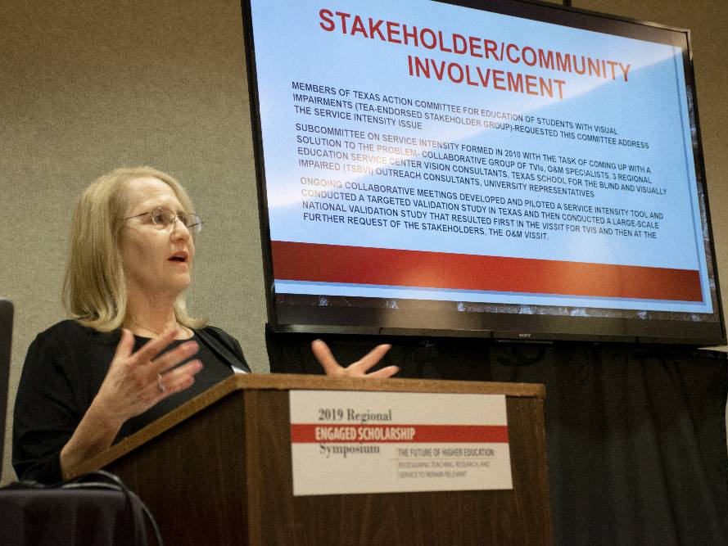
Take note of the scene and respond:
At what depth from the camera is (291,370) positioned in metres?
2.53

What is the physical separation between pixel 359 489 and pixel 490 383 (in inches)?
10.4

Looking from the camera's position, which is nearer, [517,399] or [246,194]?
[517,399]

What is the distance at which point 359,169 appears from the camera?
2662mm

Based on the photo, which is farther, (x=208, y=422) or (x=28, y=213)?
(x=28, y=213)

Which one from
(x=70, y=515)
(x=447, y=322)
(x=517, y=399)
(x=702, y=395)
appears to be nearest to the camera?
(x=70, y=515)

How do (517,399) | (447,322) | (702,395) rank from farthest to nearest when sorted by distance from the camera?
(702,395) → (447,322) → (517,399)

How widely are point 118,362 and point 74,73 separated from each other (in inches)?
65.0

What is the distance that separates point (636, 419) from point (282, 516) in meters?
2.04

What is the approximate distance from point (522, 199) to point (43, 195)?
4.25 ft

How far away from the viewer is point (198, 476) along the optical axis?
1.29 metres

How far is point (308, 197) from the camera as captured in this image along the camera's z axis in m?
2.56

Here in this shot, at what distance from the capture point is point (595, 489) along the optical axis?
292 cm

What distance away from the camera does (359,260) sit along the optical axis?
8.46ft

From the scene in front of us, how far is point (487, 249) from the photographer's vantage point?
277 cm

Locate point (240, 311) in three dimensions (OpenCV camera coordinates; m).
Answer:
(-0.36, 0.11, 2.95)

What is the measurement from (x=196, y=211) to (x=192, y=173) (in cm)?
11

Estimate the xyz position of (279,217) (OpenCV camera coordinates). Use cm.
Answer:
(-21, -14, 251)

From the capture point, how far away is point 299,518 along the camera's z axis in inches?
47.6

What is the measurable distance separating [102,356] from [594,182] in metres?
1.62

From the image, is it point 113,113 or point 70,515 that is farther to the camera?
point 113,113

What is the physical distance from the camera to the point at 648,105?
3.16 meters

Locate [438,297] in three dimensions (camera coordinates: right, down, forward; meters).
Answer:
(0.19, 0.06, 2.66)
